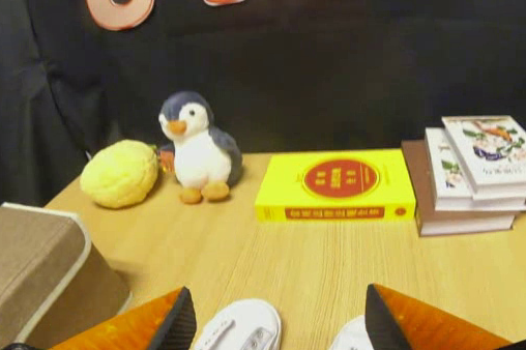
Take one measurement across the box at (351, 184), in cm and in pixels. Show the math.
Physical span ≈ 26.6 cm
Edges: (261, 185), (411, 184)
Apparent span = √((411 - 261)² + (185 - 184)²) = 150 px
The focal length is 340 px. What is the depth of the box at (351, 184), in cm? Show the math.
Depth = focal length × physical span / apparent span = 340 × 26.6 / 150 = 60.3 cm
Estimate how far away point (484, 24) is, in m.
0.586
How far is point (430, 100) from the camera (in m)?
0.719
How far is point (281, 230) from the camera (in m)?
0.547
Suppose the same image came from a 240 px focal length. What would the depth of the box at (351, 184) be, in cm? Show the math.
Depth = focal length × physical span / apparent span = 240 × 26.6 / 150 = 42.6 cm
